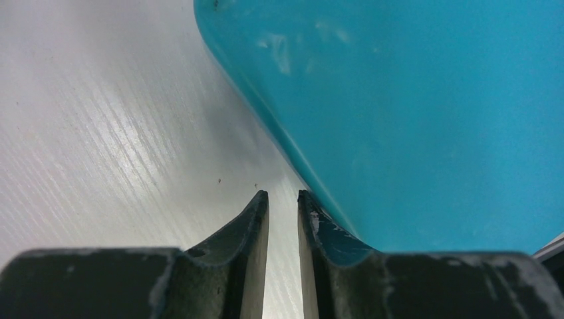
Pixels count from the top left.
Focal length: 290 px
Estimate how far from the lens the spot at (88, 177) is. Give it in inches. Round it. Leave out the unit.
5
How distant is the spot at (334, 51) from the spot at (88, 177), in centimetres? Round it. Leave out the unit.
13
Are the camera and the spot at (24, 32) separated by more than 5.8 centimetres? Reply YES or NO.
YES.
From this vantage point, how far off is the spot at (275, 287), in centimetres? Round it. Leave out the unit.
19
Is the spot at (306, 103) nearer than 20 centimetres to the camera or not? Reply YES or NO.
YES.
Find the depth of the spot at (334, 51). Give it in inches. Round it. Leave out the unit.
5
